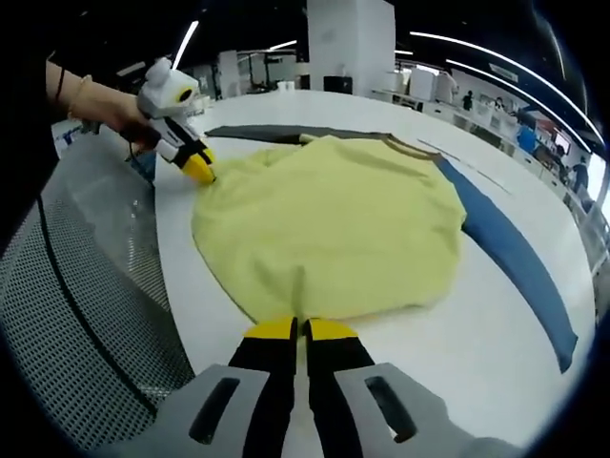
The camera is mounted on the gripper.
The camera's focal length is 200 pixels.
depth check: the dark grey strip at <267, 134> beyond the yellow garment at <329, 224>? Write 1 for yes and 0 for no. 1
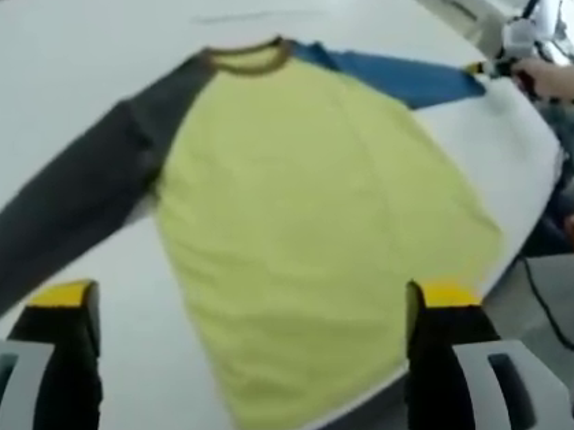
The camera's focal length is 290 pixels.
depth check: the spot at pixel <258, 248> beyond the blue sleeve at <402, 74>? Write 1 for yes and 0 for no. 0
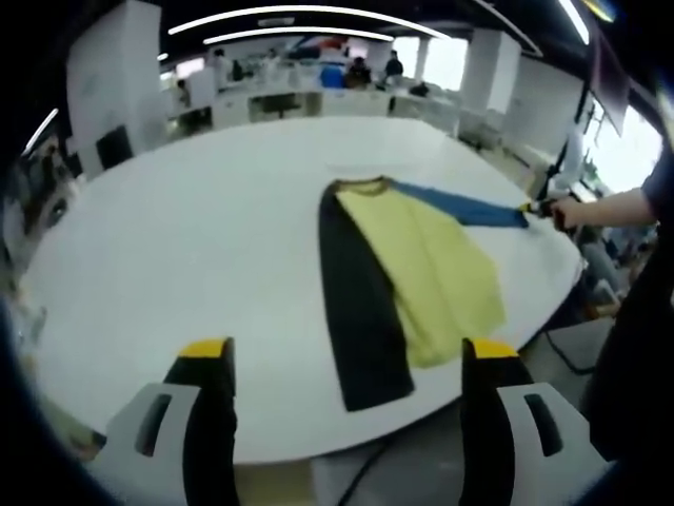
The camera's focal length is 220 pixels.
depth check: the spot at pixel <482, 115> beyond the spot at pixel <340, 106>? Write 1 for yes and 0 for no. 1
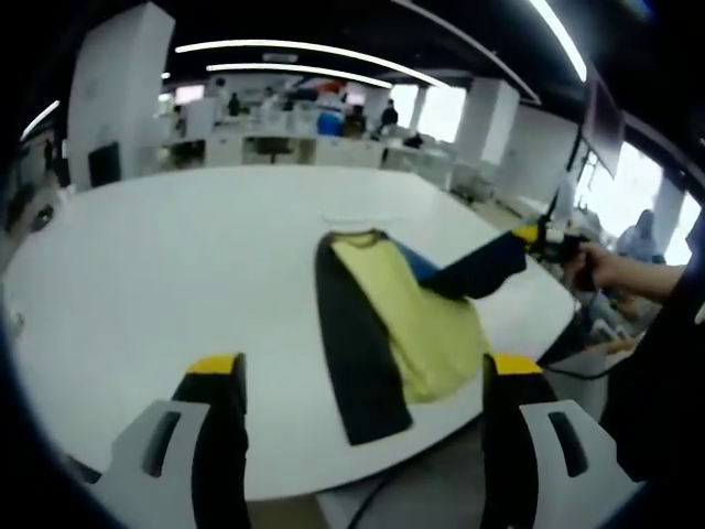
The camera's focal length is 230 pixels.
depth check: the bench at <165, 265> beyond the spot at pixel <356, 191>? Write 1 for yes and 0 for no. 0
